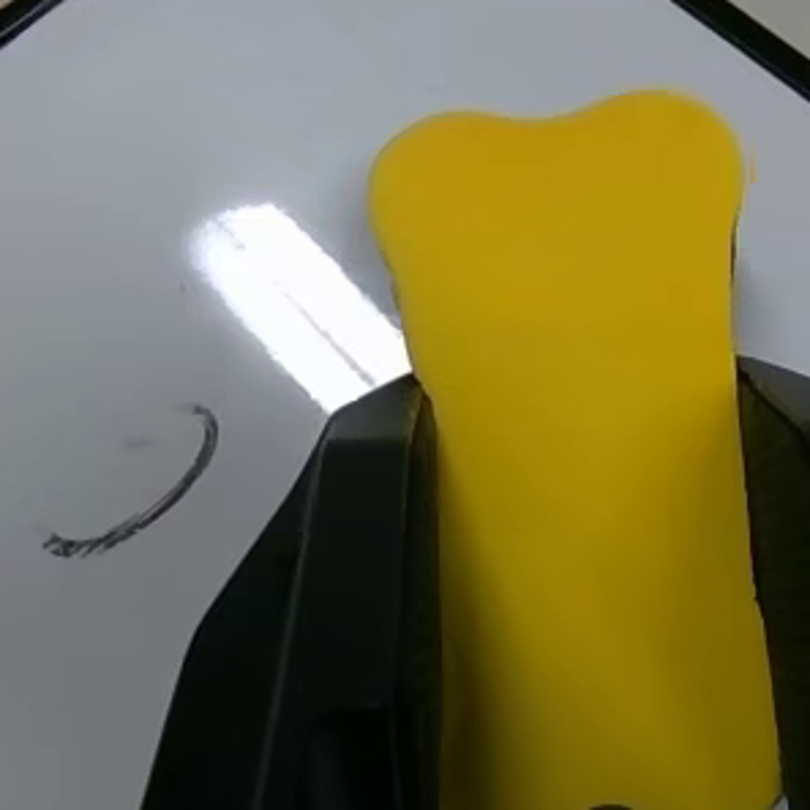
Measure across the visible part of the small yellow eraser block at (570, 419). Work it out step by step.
Real span ≈ 6.2 cm
Edge pixels: (553, 118), (594, 807)
Apparent span = sqrt((594 - 553)^2 + (807 - 118)^2) = 690 px
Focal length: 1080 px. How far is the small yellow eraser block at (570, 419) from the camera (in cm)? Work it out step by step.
Depth = focal length * real span / apparent span = 1080 * 6.2 / 690 = 9.7 cm
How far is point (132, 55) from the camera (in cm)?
13.9
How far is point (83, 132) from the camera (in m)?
0.135
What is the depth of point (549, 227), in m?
0.100
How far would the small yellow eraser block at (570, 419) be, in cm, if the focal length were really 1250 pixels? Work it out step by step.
Depth = focal length * real span / apparent span = 1250 * 6.2 / 690 = 11.2 cm
